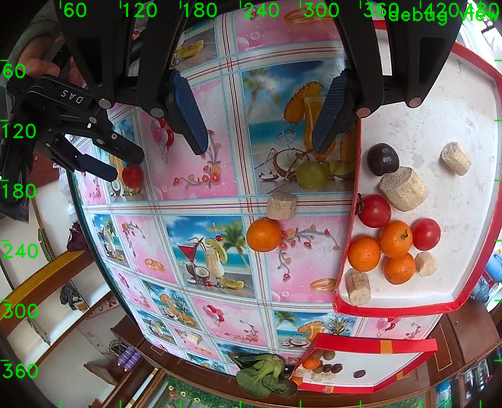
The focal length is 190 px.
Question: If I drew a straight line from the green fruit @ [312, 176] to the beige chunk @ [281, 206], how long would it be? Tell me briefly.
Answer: About 3.9 cm.

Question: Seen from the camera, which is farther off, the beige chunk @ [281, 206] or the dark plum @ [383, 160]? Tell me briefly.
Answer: The beige chunk is further.

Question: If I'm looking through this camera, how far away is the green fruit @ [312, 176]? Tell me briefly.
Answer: Estimated at 15.6 cm.

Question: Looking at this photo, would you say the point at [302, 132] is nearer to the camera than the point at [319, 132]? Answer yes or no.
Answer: no

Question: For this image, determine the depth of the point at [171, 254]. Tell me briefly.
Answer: Approximately 27.1 cm.

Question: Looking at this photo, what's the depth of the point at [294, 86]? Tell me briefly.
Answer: Roughly 15.1 cm from the viewpoint.

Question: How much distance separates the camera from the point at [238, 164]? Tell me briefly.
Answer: Close to 19.3 cm.

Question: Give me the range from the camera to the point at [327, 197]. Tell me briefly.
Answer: Around 17.9 cm.

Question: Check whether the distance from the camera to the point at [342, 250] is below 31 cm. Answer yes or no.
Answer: yes

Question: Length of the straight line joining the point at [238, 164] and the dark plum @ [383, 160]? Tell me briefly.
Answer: Somewhere around 13.7 cm.

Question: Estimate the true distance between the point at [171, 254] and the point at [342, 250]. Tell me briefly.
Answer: Around 24.4 cm, point to point.

